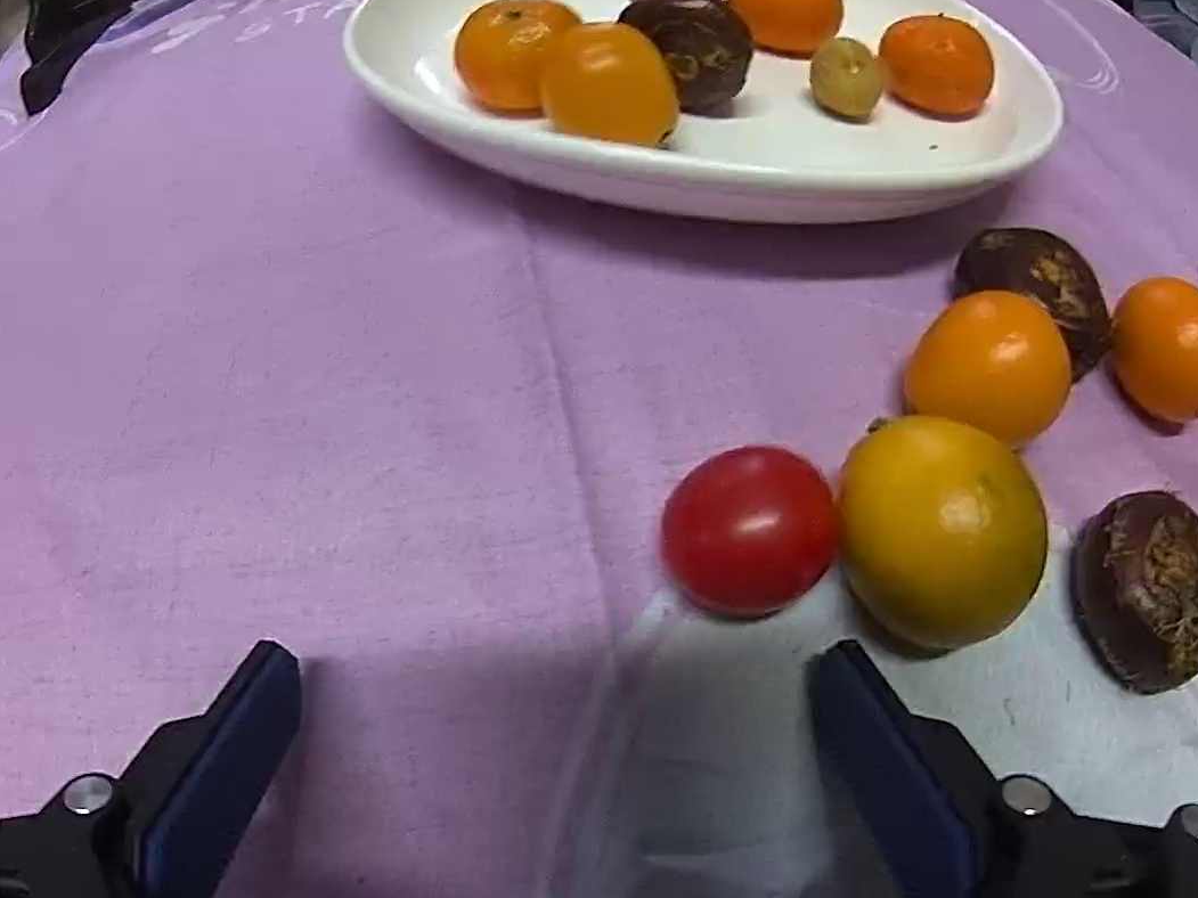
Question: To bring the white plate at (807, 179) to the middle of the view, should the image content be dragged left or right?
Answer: left

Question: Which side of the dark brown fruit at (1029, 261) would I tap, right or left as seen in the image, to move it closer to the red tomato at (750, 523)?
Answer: right

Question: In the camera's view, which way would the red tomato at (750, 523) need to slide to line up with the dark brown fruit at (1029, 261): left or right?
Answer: right

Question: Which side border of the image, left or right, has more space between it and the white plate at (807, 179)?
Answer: left

